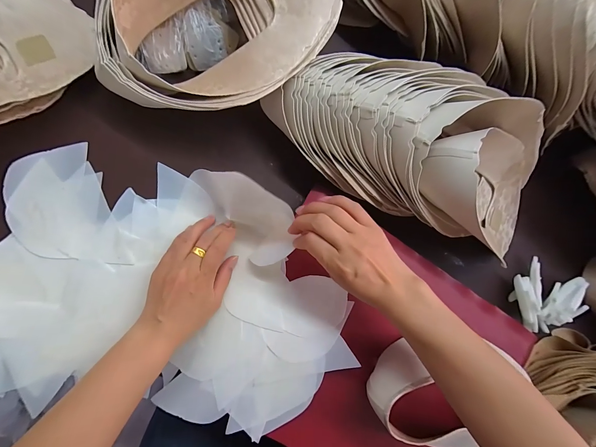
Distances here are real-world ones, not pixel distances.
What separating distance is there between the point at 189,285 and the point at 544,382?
53.0 cm

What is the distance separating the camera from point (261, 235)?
1.090 ft

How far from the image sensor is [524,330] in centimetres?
39.4

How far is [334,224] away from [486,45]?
0.291 meters

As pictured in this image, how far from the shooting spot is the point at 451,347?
9.12 inches

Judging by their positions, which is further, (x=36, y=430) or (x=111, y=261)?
(x=111, y=261)

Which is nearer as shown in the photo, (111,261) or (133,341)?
(133,341)

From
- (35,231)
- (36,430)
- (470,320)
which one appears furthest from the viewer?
(470,320)

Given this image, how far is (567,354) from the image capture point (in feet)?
1.327

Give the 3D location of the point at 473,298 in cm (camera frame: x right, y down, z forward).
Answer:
(25.0, 10.7, 37.4)

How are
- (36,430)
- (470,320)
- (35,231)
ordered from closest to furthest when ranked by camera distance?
(36,430)
(35,231)
(470,320)

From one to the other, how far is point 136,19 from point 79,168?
0.568 ft

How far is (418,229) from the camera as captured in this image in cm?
42.4

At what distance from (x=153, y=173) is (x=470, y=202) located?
1.192 feet

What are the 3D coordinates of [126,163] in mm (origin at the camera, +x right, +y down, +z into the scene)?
(-204, -71, 311)

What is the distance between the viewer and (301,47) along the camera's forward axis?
27.9 centimetres

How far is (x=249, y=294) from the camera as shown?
31.8 centimetres

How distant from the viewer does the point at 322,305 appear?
321 millimetres

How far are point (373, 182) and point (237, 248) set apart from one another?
18.6cm

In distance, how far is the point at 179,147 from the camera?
326 mm

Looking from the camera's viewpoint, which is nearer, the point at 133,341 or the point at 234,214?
the point at 133,341

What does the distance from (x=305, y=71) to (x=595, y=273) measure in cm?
56.0

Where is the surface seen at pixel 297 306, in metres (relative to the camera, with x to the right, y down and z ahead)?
(-0.001, 0.102, 0.322)
